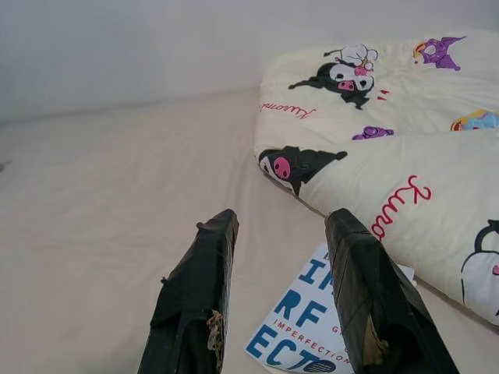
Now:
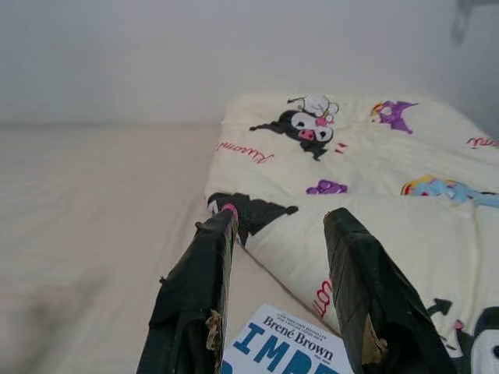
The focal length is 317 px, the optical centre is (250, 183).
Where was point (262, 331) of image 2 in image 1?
[323, 265]
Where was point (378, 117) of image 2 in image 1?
[421, 57]
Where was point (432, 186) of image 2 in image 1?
[484, 120]
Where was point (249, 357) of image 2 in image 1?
[314, 286]
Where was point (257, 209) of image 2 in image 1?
[308, 158]
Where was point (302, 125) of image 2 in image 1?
[341, 76]
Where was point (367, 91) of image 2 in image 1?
[408, 32]
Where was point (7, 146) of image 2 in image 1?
[71, 132]
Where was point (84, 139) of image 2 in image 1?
[135, 117]
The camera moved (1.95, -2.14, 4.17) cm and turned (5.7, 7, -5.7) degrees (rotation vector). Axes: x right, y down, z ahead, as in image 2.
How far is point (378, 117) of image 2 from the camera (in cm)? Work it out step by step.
Match in image 1: (421, 57)
Lens distortion: small
With the camera's turn undone = (421, 57) rotated by (-5.7, -7, 5.7) degrees = (379, 112)
Parallax in y = 112 - 117 = -5 px, too small to triangulate
Depth: about 79.6 cm
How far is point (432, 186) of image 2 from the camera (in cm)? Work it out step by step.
Match in image 1: (484, 120)
Lens distortion: small
With the camera's turn undone = (484, 120) rotated by (-5.7, -7, 5.7) degrees = (430, 175)
Parallax in y = 175 - 186 = -11 px
Pixels from centre = 175 - 183 = -8 px
Depth = (focal length * move down - pixels from centre * move ahead) / parallax = (317 * (-2.14) - (-8) * 4.17) / (-11) = (-678.38 - (-33.36)) / (-11) = -645.02 / (-11) = 58.6 cm
